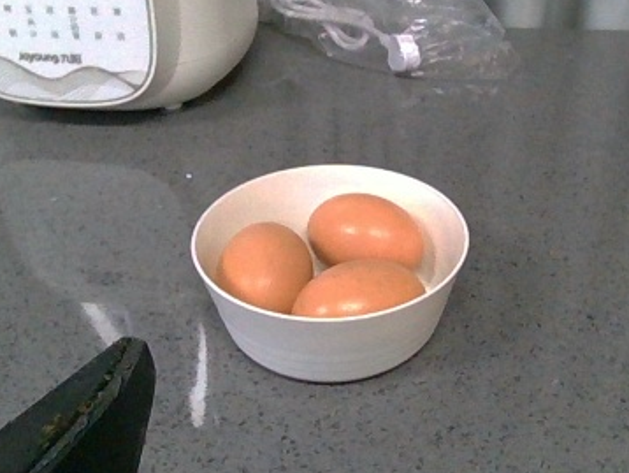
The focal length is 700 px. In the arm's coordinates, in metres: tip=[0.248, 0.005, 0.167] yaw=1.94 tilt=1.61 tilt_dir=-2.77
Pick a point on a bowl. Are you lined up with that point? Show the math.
Bowl: pixel (332, 340)
Where the gripper would land, going straight down: below the picture
Error right in the picture: about -0.022 m
Error up in the picture: about 0.129 m
Picture right, in the arm's axes = (cos(yaw), sin(yaw)) = (cos(1.94), sin(1.94)) = (-0.361, 0.933)
Picture up, in the arm's axes = (-sin(yaw), cos(yaw)) = (-0.933, -0.361)
Move = error right * picture right + error up * picture up = -0.022 * (-0.361, 0.933) + 0.129 * (-0.933, -0.361) = (-0.112, -0.067) m
Goal = tip + move = (0.248, 0.005) + (-0.112, -0.067) = (0.136, -0.062) m
Length of the move = sqrt((-0.112)^2 + (-0.067)^2) = 0.131 m
Lined up (within 0.02 m)? 0.131 >= 0.02, so no
